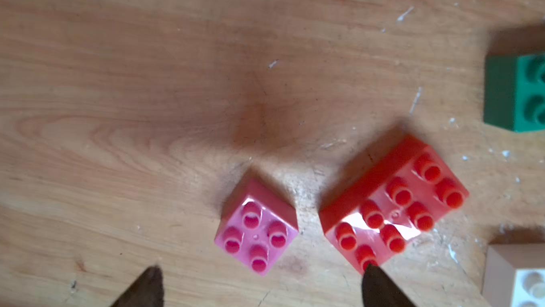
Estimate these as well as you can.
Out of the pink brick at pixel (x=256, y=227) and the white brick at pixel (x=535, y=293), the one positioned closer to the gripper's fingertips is the pink brick.
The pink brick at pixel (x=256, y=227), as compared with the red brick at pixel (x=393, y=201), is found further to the left in the image.
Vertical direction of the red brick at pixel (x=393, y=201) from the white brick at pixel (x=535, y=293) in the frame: up
